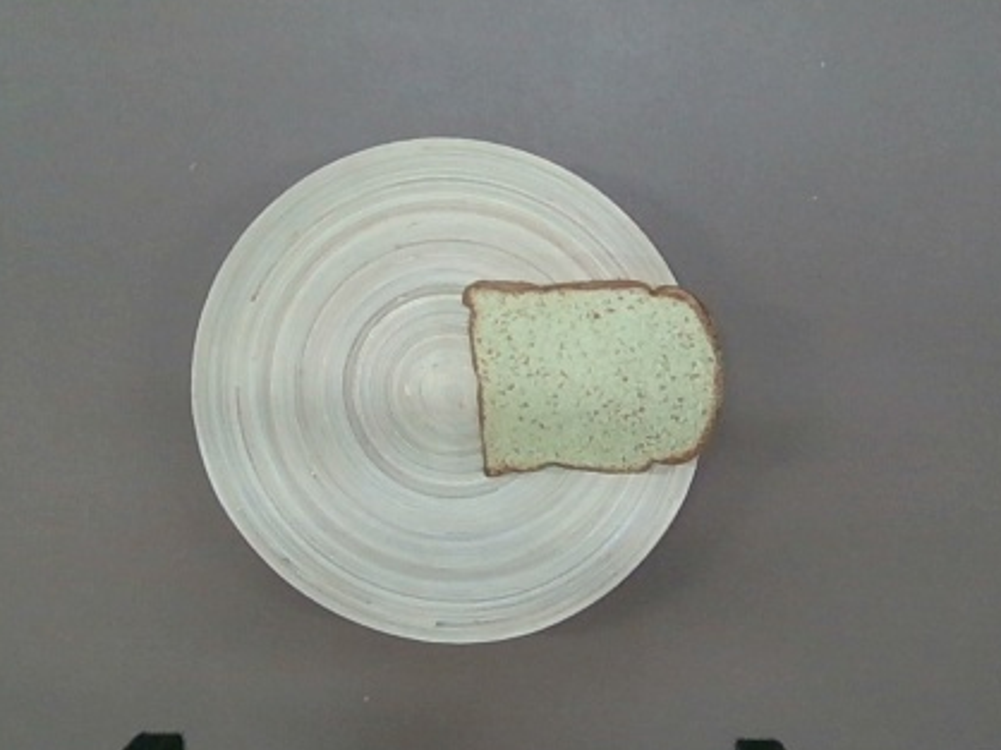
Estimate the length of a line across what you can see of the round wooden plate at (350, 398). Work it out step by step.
Physical size ≈ 29.9 cm
Edges: (409, 142), (466, 642)
Size in pixels = √((466 − 409)² + (642 − 142)²) = 503 px
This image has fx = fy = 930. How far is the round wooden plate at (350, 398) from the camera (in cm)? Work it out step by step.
Depth = focal length × physical size / size in pixels = 930 × 29.9 / 503 = 55.3 cm
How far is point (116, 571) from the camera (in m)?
0.610
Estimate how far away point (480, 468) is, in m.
0.575
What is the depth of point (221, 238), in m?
0.561
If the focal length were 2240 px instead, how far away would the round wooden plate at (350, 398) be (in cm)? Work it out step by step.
Depth = focal length × physical size / size in pixels = 2240 × 29.9 / 503 = 133.2 cm
